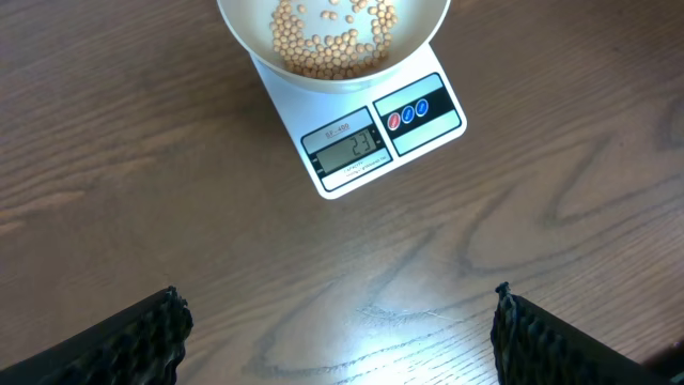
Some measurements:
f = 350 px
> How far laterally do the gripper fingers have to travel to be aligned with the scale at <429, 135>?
Right 3.0 in.
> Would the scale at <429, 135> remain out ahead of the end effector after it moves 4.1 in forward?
Yes.
